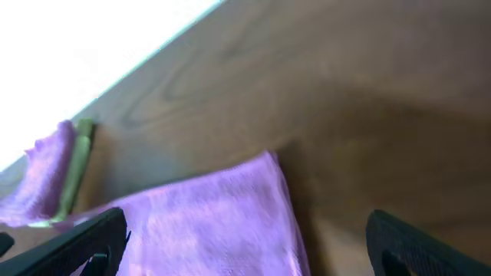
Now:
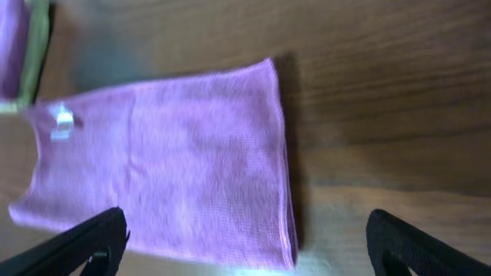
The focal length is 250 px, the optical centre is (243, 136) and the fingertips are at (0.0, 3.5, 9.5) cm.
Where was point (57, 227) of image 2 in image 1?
out of view
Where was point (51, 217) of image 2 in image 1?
out of view
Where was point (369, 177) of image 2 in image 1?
out of view
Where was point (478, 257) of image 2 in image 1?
out of view
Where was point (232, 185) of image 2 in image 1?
out of view
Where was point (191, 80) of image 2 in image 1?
[198, 181]
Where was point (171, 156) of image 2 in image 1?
[184, 267]
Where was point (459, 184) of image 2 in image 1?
out of view
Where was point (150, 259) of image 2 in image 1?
out of view
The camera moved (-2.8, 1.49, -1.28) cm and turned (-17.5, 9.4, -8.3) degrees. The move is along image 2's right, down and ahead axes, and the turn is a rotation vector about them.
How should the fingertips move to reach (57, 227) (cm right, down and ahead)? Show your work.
In image 1: out of view, so can't triangulate
Depth by eye ~ 25.7 cm
Right of the camera ~ -19.4 cm
Down from the camera ~ 9.4 cm
Offset = (right, down, depth) - fingertips = (-19.4, 9.4, 25.7) - (0.0, 3.5, 9.5) = (-19.4, 5.9, 16.2) cm
Between the fingers? no
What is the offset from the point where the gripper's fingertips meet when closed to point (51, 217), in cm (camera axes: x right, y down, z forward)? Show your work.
In image 1: out of view, so can't triangulate
Depth by eye ~ 26.2 cm
Right of the camera ~ -20.4 cm
Down from the camera ~ 8.6 cm
Offset = (right, down, depth) - fingertips = (-20.4, 8.6, 26.2) - (0.0, 3.5, 9.5) = (-20.4, 5.1, 16.7) cm
Between the fingers? no
